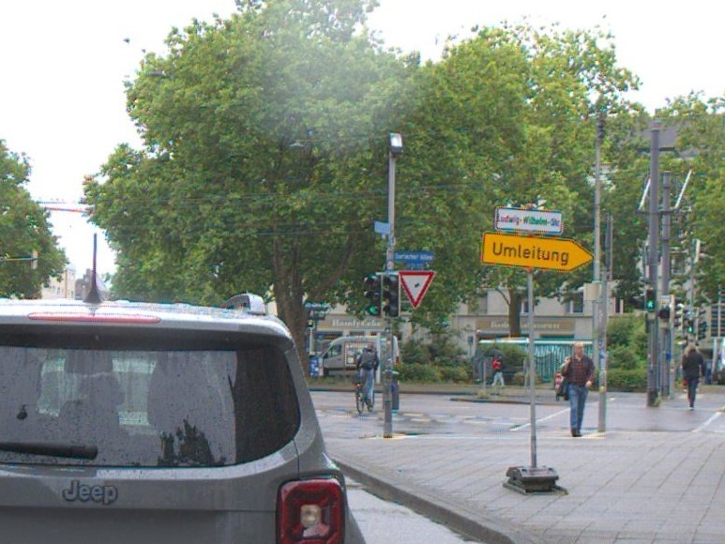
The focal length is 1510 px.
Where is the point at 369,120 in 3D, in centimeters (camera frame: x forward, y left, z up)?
(6983, -25, 657)

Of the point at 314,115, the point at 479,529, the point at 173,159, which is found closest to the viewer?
the point at 479,529

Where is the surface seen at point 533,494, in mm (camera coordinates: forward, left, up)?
(16307, -1797, -2251)

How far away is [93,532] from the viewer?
4259 mm

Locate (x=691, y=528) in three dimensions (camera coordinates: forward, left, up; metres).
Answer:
(13.14, -2.76, -2.07)

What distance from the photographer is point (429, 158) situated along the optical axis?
241 ft

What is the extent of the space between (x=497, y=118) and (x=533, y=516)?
2442 inches

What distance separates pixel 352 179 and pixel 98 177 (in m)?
12.7

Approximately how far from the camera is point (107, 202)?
74631mm

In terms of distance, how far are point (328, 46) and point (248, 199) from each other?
859cm

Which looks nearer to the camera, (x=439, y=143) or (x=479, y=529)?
(x=479, y=529)

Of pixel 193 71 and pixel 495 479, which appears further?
pixel 193 71

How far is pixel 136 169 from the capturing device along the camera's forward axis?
76.2m

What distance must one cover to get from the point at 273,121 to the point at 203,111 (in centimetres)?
366

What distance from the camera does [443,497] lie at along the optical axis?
1604cm

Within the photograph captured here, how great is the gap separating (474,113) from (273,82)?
963cm

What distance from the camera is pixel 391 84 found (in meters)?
70.8

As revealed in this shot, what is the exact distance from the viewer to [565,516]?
13.9 m

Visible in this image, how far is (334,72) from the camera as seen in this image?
74204 millimetres

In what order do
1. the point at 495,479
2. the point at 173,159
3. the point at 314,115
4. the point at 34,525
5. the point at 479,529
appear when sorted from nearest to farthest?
the point at 34,525 → the point at 479,529 → the point at 495,479 → the point at 314,115 → the point at 173,159

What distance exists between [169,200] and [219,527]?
6763 centimetres

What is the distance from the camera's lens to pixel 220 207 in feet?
233

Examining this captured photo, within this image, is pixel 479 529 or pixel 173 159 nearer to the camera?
pixel 479 529
